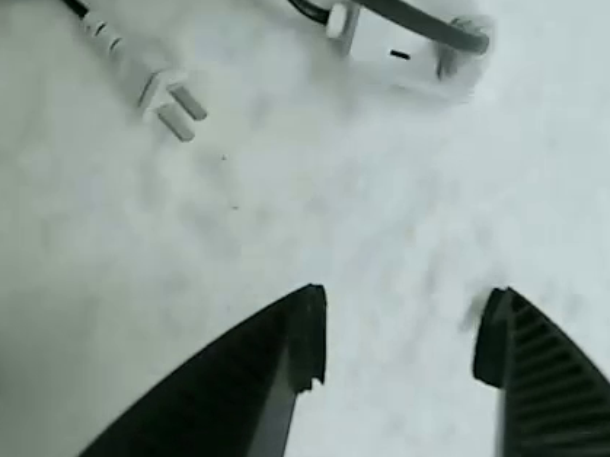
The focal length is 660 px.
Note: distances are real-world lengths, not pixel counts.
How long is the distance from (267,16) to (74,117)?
79mm

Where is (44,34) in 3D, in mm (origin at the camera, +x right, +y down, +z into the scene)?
(-92, -69, 241)

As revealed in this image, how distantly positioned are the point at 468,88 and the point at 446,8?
0.111 ft

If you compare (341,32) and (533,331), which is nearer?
(533,331)

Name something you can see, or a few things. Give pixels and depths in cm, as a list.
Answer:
- two-prong plug (165, 99): 23.8 cm

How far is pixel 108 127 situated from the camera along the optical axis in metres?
0.245

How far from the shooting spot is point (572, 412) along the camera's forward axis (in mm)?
95

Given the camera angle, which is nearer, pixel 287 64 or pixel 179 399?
pixel 179 399

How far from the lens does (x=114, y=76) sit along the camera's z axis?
0.242m

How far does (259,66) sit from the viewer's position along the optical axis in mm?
236

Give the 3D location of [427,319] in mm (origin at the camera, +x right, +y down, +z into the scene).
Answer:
(47, 35, 250)

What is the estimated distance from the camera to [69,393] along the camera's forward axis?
268mm

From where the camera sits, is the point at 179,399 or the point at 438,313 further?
the point at 438,313

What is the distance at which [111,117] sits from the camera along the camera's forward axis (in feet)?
0.802

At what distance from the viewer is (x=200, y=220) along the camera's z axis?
0.817ft

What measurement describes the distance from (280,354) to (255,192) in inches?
5.30

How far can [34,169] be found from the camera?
0.253 meters

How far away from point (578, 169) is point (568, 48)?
0.142 feet
